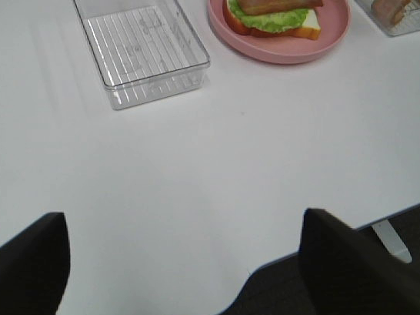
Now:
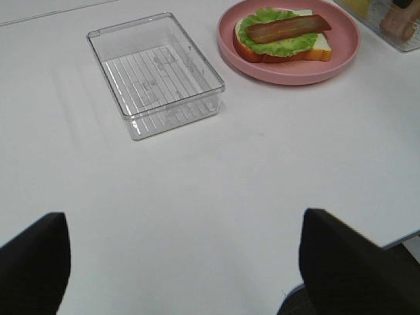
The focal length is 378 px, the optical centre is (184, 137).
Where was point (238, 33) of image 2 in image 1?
[229, 1]
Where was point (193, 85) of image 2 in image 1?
[178, 55]
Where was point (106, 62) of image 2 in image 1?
[89, 20]
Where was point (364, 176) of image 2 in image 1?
[336, 163]
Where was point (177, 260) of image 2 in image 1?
[151, 235]
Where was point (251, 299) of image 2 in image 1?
[218, 276]
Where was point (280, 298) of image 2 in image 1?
[245, 277]
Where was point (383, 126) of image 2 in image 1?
[361, 113]
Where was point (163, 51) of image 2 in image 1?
[149, 13]
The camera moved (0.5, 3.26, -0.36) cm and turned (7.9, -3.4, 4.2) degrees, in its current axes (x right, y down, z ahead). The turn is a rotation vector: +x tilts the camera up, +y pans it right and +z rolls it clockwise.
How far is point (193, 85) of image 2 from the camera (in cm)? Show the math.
In image 1: (178, 55)
Lens distortion: small
Without the rotation = (178, 55) rotated by (-7.9, 3.4, -4.2) degrees = (196, 108)
Shift in y = 108 − 85 = 23 px
Pixels from centre = 108 − 137 = -29 px
Depth = (focal length × move down − pixels from centre × move ahead) ÷ shift = (378 × 3.26 − (-29) × (-0.36)) ÷ 23 = (1232.28 − 10.44) ÷ 23 = 1221.84 ÷ 23 = 53.1 cm
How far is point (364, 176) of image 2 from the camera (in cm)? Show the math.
In image 1: (336, 163)
Lens distortion: small
Without the rotation = (336, 163) rotated by (-7.9, 3.4, -4.2) degrees = (369, 205)
Shift in y = 205 − 176 = 29 px
Pixels from centre = 205 − 137 = 68 px
Depth = (focal length × move down − pixels from centre × move ahead) ÷ shift = (378 × 3.26 − 68 × (-0.36)) ÷ 29 = (1232.28 − (-24.48)) ÷ 29 = 1256.76 ÷ 29 = 43.3 cm
